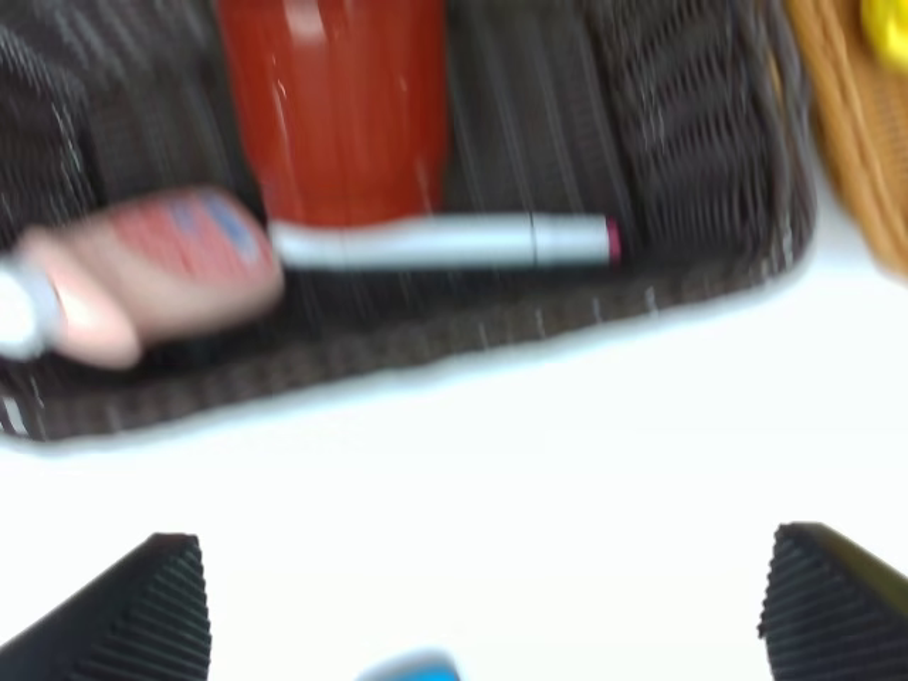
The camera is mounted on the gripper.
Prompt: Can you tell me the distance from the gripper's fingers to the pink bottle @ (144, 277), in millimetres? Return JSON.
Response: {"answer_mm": 212}

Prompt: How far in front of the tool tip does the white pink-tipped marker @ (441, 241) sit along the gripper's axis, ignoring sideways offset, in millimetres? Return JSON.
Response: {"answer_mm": 243}

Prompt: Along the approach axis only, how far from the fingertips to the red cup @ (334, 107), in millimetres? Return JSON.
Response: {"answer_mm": 204}

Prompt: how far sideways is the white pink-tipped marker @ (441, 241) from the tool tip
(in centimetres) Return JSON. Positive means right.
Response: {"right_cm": -1.0}

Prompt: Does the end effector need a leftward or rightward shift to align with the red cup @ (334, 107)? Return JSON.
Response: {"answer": "left"}

